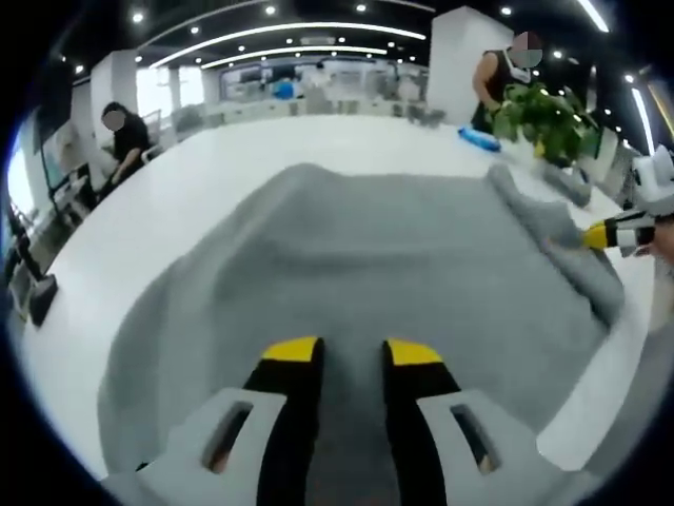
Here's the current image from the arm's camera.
- camera-to-spot at [467, 350] distance: 12.7 cm
- camera-to-spot at [251, 364] distance: 11.4 cm
- camera-to-spot at [413, 274] distance: 18.1 cm
- camera-to-spot at [308, 330] distance: 13.7 cm
